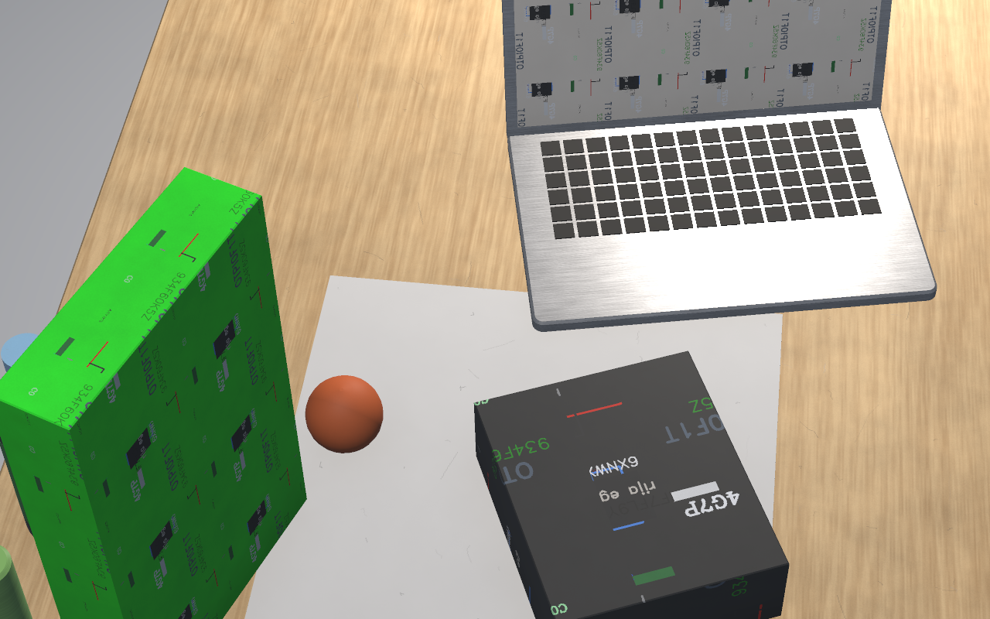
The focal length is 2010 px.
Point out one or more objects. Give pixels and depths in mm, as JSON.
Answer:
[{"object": "laptop", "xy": [704, 160], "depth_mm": 1651}, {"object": "ball", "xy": [344, 414], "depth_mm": 1433}]

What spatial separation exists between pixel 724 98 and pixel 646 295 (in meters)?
0.214

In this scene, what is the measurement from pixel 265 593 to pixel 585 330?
0.330 m

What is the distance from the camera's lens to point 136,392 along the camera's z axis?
3.779 ft

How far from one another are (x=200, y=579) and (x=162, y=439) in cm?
15.7

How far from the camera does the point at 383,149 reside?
5.525 feet

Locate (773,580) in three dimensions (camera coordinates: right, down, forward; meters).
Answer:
(0.186, 0.181, 1.337)

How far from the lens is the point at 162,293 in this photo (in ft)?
3.805

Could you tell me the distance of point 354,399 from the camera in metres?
1.437

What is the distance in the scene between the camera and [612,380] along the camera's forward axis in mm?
1432

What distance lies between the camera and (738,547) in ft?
4.382

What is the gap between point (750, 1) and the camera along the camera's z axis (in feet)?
5.293

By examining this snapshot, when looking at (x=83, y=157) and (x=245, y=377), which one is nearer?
(x=245, y=377)

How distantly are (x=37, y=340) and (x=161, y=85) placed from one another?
64.0cm

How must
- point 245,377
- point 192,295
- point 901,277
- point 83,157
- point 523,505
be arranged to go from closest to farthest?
point 192,295 < point 245,377 < point 523,505 < point 901,277 < point 83,157

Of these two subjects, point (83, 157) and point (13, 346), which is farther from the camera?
point (83, 157)

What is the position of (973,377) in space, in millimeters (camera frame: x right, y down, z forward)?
(360, 52, 1510)

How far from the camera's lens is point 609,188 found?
1.630 m
